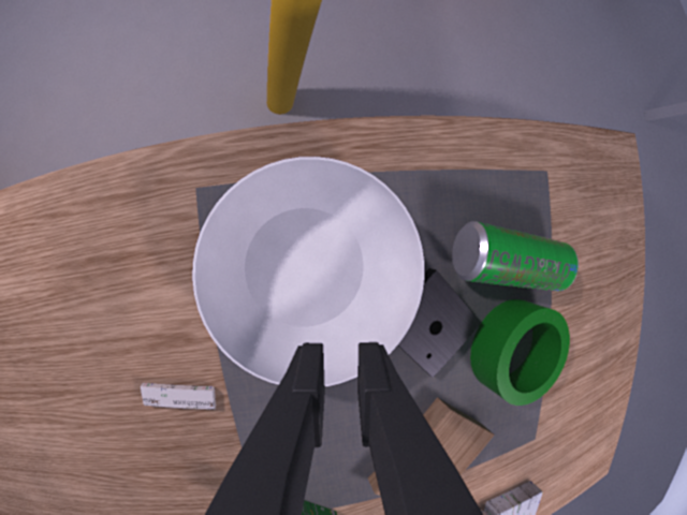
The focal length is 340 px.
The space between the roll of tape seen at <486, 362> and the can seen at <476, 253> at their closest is 0.6 inches.
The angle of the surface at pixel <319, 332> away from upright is 57°.
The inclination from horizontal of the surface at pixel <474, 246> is 89°.
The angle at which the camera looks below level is 76°.
